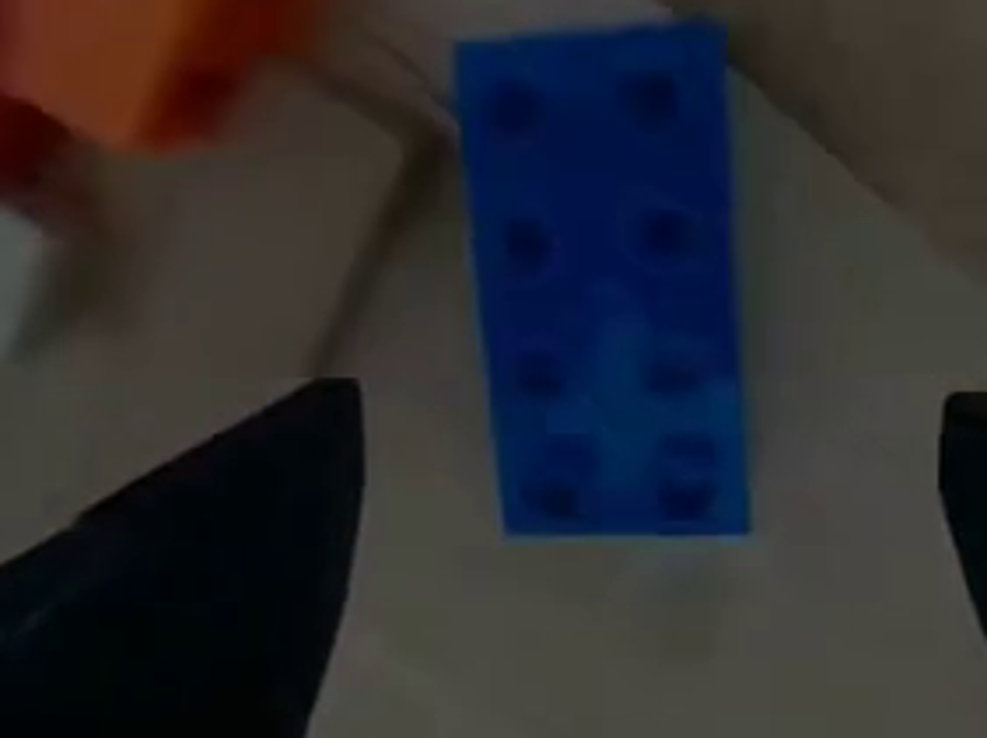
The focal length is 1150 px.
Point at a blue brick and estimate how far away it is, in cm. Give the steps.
Location: (603, 278)
Endpoints: (588, 32), (613, 535)
Span in the image = √((613 − 588)² + (535 − 32)²) = 504 px
True span ≈ 6.5 cm
Distance from the camera = focal length × true span ÷ span in the image = 1150 × 6.5 ÷ 504 = 14.8 cm
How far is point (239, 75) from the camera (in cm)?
14.6
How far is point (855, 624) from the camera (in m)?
0.164
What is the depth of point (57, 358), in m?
0.173
